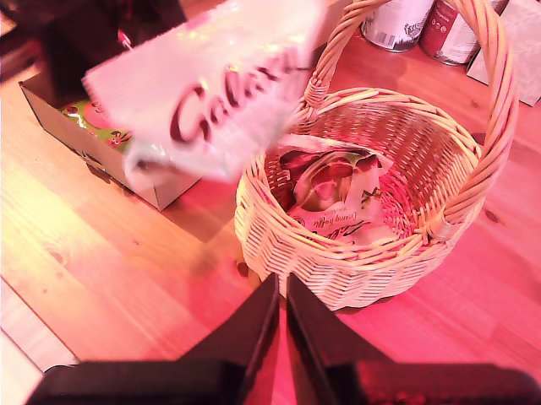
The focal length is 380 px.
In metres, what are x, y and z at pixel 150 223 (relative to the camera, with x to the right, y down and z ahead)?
(-0.133, 0.020, 0.405)

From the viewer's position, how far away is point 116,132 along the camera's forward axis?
0.437 meters

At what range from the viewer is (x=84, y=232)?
0.390 metres

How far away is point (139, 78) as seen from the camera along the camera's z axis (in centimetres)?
18.5

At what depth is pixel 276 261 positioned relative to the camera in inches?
12.14

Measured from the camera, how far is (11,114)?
474mm

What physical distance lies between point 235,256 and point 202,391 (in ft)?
1.122

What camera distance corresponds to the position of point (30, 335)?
32.8cm

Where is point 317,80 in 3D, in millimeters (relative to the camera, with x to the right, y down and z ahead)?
(35, -106, 327)

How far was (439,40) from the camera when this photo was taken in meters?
0.614

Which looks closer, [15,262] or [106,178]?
[15,262]

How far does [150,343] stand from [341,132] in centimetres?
27.1

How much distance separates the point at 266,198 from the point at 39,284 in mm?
233

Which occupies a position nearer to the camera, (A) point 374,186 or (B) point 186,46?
(B) point 186,46

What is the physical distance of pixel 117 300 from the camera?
353mm

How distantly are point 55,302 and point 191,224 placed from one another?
0.464ft

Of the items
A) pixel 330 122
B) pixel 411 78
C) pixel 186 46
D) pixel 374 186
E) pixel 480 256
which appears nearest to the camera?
pixel 186 46

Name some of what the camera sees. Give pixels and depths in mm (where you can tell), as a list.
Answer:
- white leaf-printed bag (330, 190): 340 mm
- cardboard box (93, 126)
